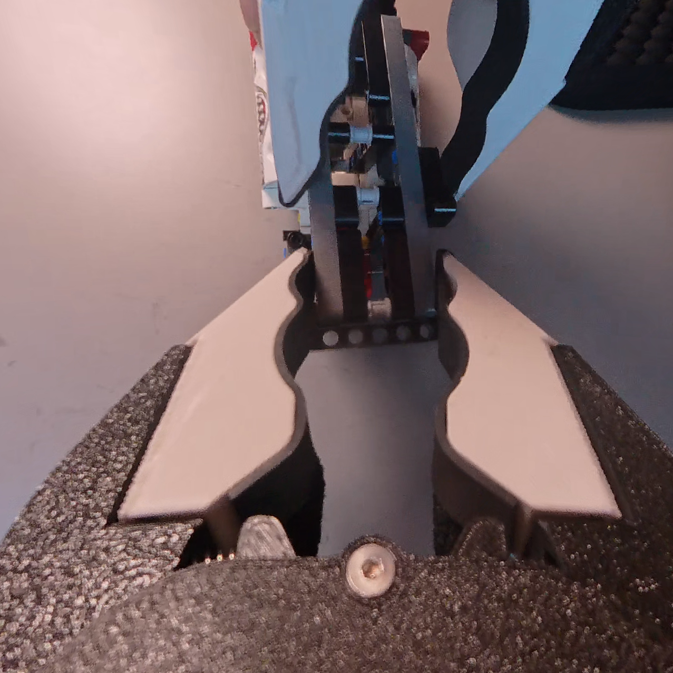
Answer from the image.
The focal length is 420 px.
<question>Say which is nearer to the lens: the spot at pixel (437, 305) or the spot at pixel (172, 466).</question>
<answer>Should be the spot at pixel (172, 466).</answer>
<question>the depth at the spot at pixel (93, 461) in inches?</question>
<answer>It's 3.0 inches away.</answer>
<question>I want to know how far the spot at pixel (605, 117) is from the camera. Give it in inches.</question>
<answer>The camera is 9.5 inches from the spot at pixel (605, 117).</answer>
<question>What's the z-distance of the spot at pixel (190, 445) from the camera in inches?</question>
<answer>I'd estimate 3.0 inches.</answer>
